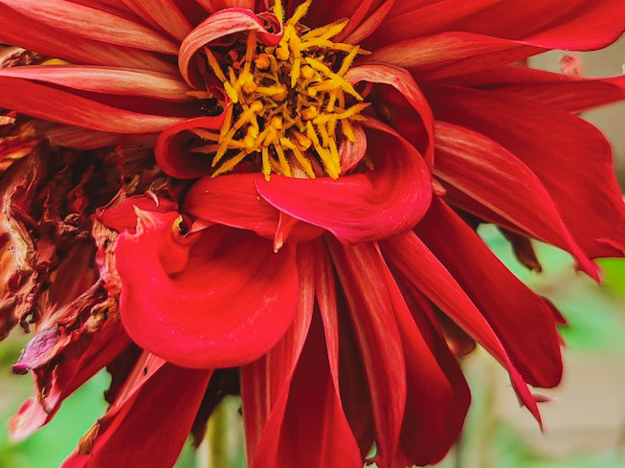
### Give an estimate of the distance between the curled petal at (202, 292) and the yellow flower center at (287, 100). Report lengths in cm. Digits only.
3.6

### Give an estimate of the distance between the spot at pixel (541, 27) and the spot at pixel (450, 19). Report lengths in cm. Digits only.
1.6

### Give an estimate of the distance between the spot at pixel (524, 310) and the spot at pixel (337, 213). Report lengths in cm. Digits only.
3.6

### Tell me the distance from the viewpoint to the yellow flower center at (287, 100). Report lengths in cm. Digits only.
19.4

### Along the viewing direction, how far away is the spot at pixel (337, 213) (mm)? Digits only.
173

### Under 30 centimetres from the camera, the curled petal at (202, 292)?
yes

